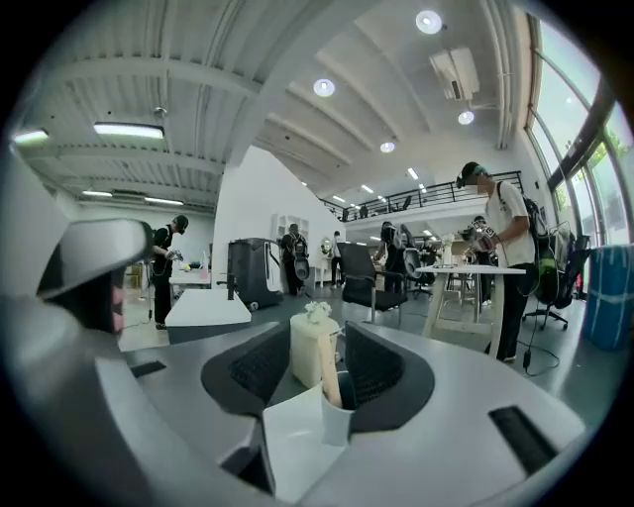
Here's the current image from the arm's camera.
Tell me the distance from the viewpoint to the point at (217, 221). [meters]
Roughly 2.115m from the viewpoint.

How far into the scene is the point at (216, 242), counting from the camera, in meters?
Close to 2.091m.

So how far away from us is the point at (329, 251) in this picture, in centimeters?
443.5cm.

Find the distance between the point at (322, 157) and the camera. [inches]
About 242.6in from the camera.

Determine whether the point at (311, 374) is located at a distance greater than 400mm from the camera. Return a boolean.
true

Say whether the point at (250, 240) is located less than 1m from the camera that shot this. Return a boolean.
false

